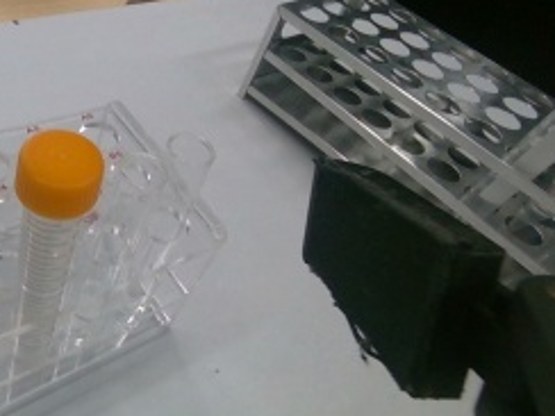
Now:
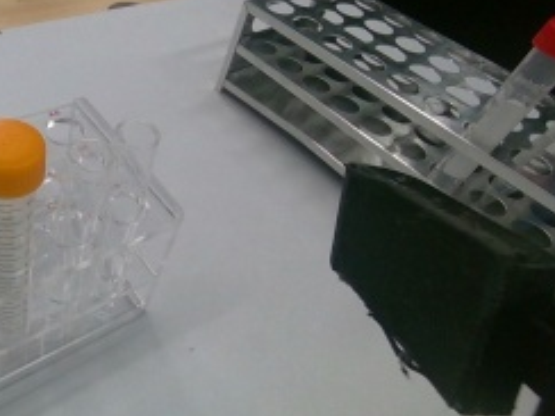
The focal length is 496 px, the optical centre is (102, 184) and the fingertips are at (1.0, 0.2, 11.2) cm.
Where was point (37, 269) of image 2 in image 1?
[71, 288]
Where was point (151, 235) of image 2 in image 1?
[190, 255]
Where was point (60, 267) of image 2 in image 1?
[90, 283]
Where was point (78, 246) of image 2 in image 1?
[111, 263]
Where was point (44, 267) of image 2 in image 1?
[74, 283]
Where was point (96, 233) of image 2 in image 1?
[132, 249]
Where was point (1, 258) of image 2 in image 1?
[34, 276]
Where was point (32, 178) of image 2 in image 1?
[89, 198]
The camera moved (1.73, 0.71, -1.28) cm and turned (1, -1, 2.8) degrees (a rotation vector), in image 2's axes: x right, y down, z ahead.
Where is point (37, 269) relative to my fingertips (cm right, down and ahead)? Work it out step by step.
In image 1: (71, 288)
Lens distortion: small
Corrected for the turn = (71, 288) rotated by (-1, 1, -2.8) degrees = (85, 298)
Shift in x = 85 − 37 = 48 px
Pixels from centre = 85 − 102 = -17 px
Depth = (focal length × move right − pixels from centre × move ahead) / shift = (496 × 1.73 − (-17) × (-1.28)) / 48 = (858.08 − 21.76) / 48 = 836.32 / 48 = 17.4 cm
Right of the camera = (x − centre x) × depth / focal length = (37 − 102) × 17.4 / 496 = -2.3 cm
Down from the camera = (y − centre y) × depth / focal length = (269 − 184) × 17.4 / 496 = 3.0 cm
Offset = (right, down, depth) − fingertips = (-2.3, 3.0, 17.4) − (1.0, 0.2, 11.2) = (-3.3, 2.8, 6.2) cm
Would closing now pinch that exact spot? no
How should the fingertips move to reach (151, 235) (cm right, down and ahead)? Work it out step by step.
In image 1: (190, 255)
Lens distortion: small
Corrected for the turn = (190, 255) rotated by (-1, 1, -2.8) degrees = (203, 259)
Shift in x = 203 − 151 = 52 px
Pixels from centre = 203 − 102 = 101 px
Depth = (focal length × move right − pixels from centre × move ahead) / shift = (496 × 1.73 − 101 × (-1.28)) / 52 = (858.08 − (-129.28)) / 52 = 987.36 / 52 = 19.0 cm
Right of the camera = (x − centre x) × depth / focal length = (151 − 102) × 19.0 / 496 = 1.9 cm
Down from the camera = (y − centre y) × depth / focal length = (235 − 184) × 19.0 / 496 = 2.0 cm
Offset = (right, down, depth) − fingertips = (1.9, 2.0, 19.0) − (1.0, 0.2, 11.2) = (0.9, 1.8, 7.8) cm
Would closing now pinch that exact spot? no
